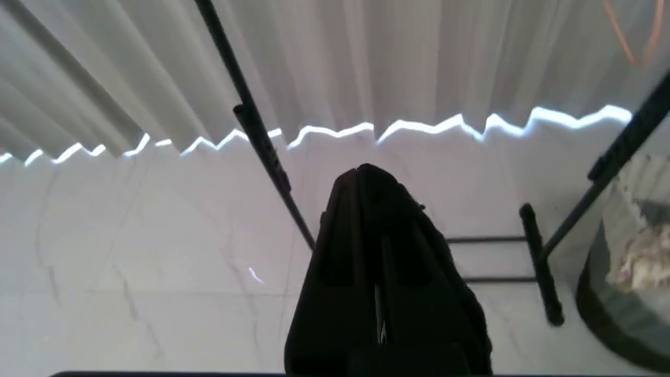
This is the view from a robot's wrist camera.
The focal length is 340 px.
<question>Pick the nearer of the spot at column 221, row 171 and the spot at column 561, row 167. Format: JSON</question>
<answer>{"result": "spot at column 561, row 167"}</answer>
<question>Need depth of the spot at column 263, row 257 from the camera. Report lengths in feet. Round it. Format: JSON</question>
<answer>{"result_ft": 4}</answer>
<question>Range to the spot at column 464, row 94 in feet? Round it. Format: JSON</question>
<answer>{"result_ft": 4}</answer>
